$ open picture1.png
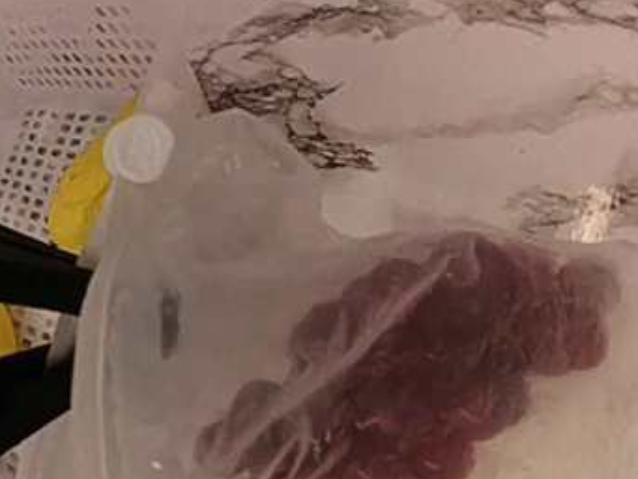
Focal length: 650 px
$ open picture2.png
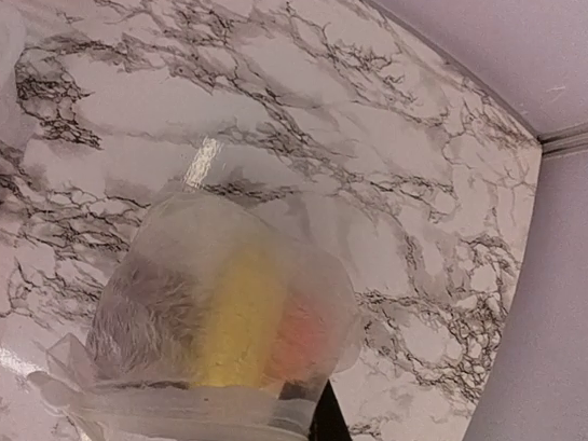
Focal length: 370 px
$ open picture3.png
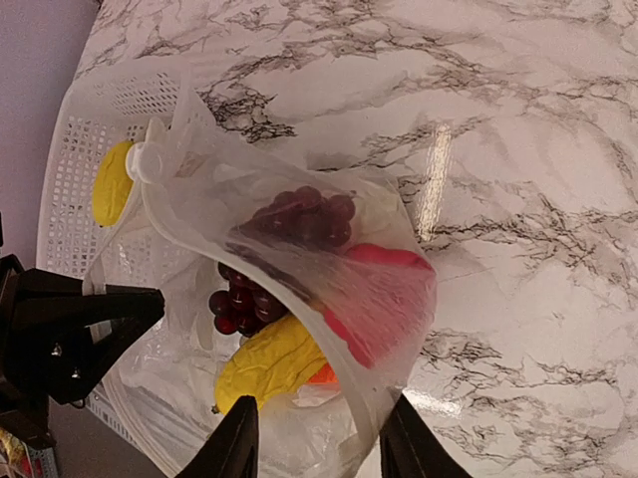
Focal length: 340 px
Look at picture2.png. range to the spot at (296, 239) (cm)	36.8
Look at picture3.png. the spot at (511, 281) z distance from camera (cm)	27.9
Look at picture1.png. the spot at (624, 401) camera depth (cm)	27.0
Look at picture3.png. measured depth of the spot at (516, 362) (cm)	27.3
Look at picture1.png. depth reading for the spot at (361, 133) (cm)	35.4
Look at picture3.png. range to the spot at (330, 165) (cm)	34.4
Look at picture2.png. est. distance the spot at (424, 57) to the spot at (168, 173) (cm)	36.0
